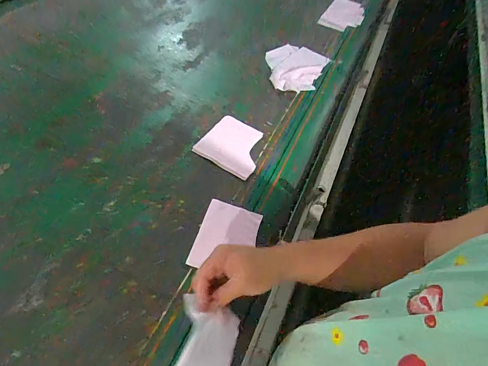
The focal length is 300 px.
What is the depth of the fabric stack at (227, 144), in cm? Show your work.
Edges: (201, 137), (255, 167)
True span ≈ 15.1 cm
Span in the image = √((255 − 201)² + (167 − 137)²) = 62 px
Depth = focal length × true span / span in the image = 300 × 15.1 / 62 = 73.1 cm
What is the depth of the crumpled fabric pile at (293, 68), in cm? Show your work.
Edges: (265, 59), (330, 60)
True span ≈ 20.8 cm
Span in the image = √((330 − 265)² + (60 − 59)²) = 65 px
Depth = focal length × true span / span in the image = 300 × 20.8 / 65 = 96.0 cm
